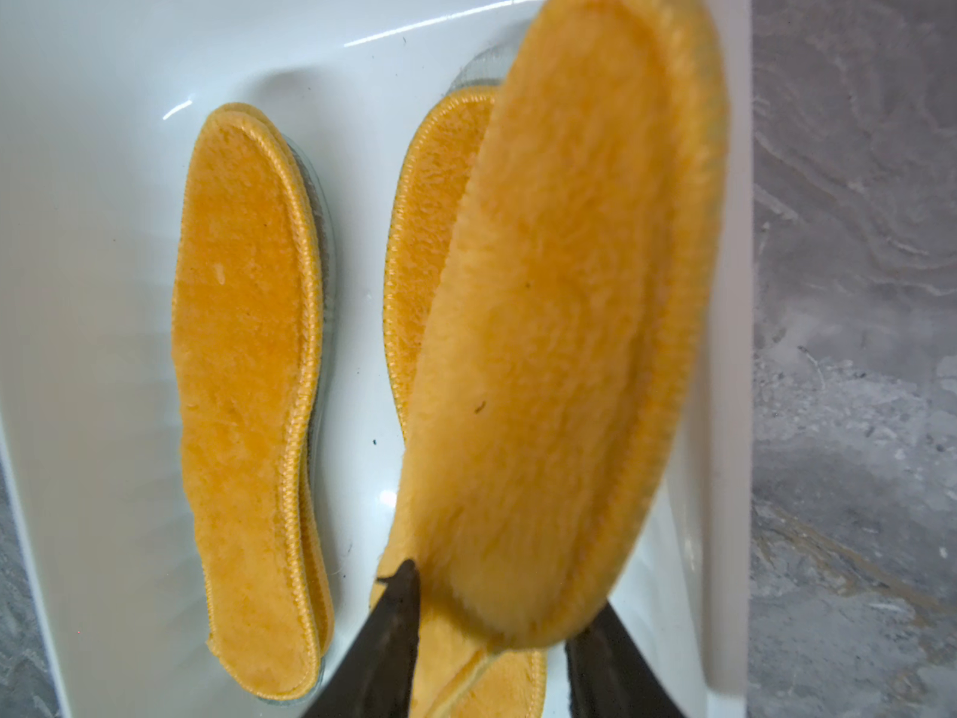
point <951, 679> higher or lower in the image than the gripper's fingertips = lower
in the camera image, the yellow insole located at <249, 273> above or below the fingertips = above
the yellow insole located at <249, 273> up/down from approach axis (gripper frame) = 1.7 inches up
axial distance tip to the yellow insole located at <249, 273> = 3.6 inches
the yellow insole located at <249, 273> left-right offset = 3.9 inches to the left
